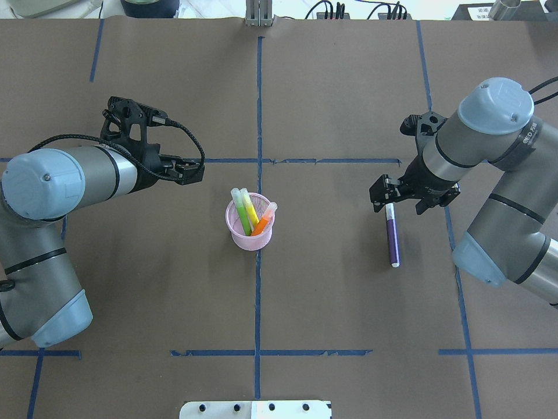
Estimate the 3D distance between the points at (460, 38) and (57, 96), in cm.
99.2
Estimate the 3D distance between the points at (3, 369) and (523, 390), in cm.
94.7
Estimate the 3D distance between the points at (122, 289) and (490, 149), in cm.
67.5
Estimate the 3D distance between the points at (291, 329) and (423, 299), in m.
0.265
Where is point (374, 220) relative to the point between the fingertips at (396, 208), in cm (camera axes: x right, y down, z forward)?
-2.8, 2.6, 6.2
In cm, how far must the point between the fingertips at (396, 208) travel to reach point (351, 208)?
9.9
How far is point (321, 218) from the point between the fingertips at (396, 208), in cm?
15.4
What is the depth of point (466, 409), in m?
0.727
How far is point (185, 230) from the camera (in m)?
0.844
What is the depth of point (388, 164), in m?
0.896
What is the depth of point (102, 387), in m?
0.735
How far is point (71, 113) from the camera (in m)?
0.934
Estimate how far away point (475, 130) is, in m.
0.522
